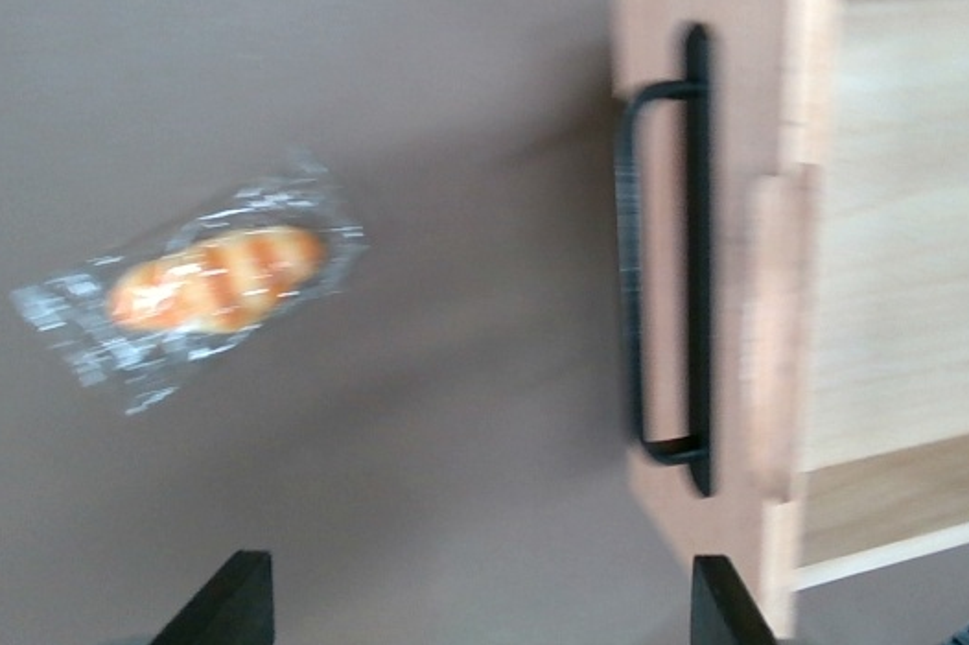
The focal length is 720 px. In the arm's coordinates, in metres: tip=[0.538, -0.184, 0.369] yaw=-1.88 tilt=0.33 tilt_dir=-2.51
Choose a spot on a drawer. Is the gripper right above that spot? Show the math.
Drawer: at (938, 236)
Where the gripper would land: (365, 198)
Gap right in the picture ≈ 0.306 m
Gap up in the picture ≈ -0.005 m
Picture right, in the arm's axes = (cos(yaw), sin(yaw)) = (cos(-1.88), sin(-1.88)) = (-0.304, -0.953)
Picture up, in the arm's axes = (-sin(yaw), cos(yaw)) = (0.953, -0.304)
Move = gap right × picture right + gap up × picture up = 0.306 × (-0.304, -0.953) + (-0.005) × (0.953, -0.304) = (-0.098, -0.290) m
New position = tip + move = (0.538, -0.184) + (-0.098, -0.290) = (0.440, -0.474) m
Length of the move = √((-0.098)² + (-0.290)²) = 0.306 m
Lined up (within 0.02 m)? 0.306 ≥ 0.02, so no
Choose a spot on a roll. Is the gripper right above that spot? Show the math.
Roll: at (205, 284)
Where the gripper would land: (365, 198)
Gap right in the picture ≈ -0.109 m
Gap up in the picture ≈ -0.046 m
Picture right, in the arm's axes = (cos(yaw), sin(yaw)) = (cos(-1.88), sin(-1.88)) = (-0.304, -0.953)
Picture up, in the arm's axes = (-sin(yaw), cos(yaw)) = (0.953, -0.304)
Move = gap right × picture right + gap up × picture up = -0.109 × (-0.304, -0.953) + (-0.046) × (0.953, -0.304) = (-0.011, 0.118) m
New position = tip + move = (0.538, -0.184) + (-0.011, 0.118) = (0.527, -0.066) m
Length of the move = √((-0.011)² + 0.118²) = 0.119 m
Lined up (within 0.02 m)? 0.119 ≥ 0.02, so no
